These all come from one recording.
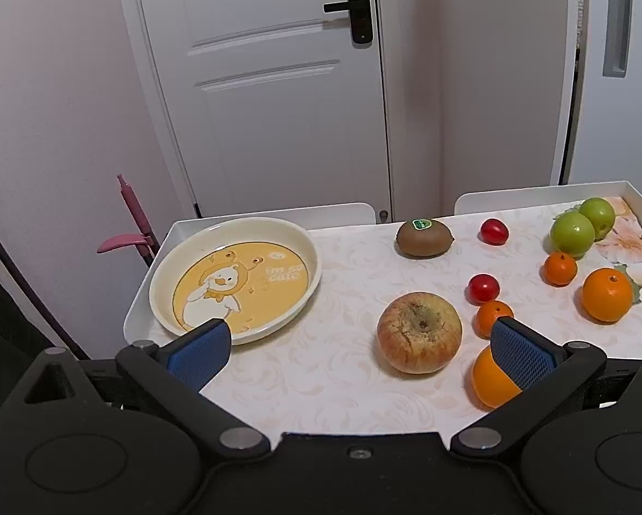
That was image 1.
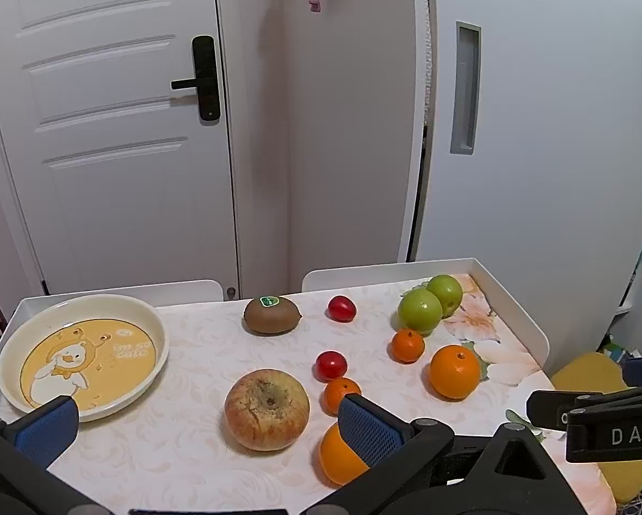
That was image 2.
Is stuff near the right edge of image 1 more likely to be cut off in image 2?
no
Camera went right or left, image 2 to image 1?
left
